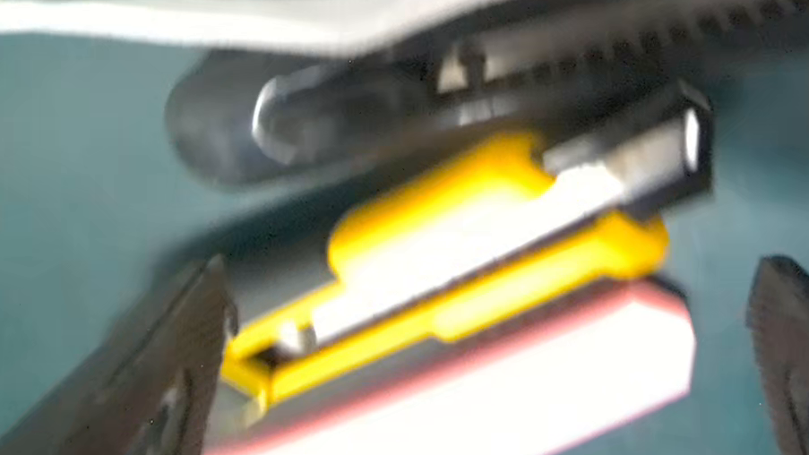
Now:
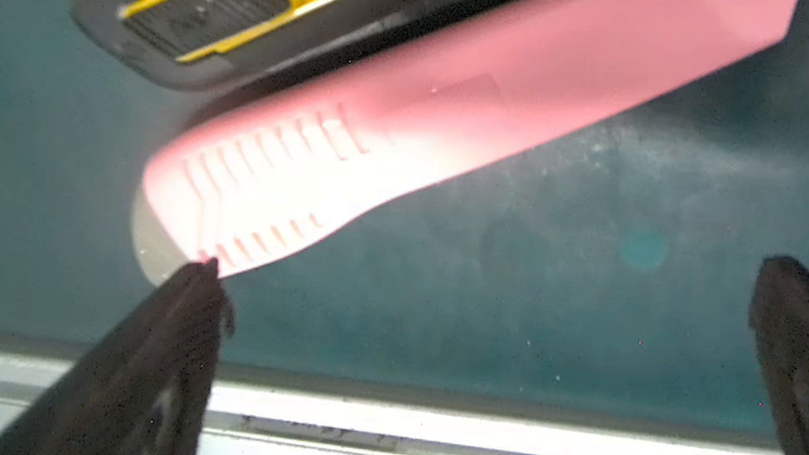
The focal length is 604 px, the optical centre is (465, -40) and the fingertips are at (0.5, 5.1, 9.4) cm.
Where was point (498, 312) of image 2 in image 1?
out of view
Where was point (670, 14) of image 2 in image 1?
[582, 378]
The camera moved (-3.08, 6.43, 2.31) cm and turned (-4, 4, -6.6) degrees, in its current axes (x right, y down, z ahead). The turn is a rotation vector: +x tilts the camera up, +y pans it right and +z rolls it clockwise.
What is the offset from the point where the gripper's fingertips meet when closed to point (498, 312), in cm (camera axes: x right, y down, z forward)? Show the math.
Match in image 1: out of view, so can't triangulate
Depth ≈ 15.0 cm
Right of the camera ≈ 0.8 cm
Down from the camera ≈ 8.2 cm
Offset = (right, down, depth) - fingertips = (0.8, 8.2, 15.0) - (0.5, 5.1, 9.4) = (0.3, 3.1, 5.6) cm
Is that point where the fingertips would close? no
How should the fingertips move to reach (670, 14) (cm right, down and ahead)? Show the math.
Match in image 1: (582, 378)
Lens distortion: small, but non-square pixels can throw off triangulation
Depth ≈ 11.0 cm
Right of the camera = (x - centre x) · depth / focal length = (670 - 465) · 11.0 / 604 = 3.7 cm
Down from the camera = (y - centre y) · depth / focal length = (14 - (-40)) · 11.0 / 604 = 1.0 cm
Offset = (right, down, depth) - fingertips = (3.7, 1.0, 11.0) - (0.5, 5.1, 9.4) = (3.2, -4.1, 1.6) cm
Is that point where the fingertips would close? no
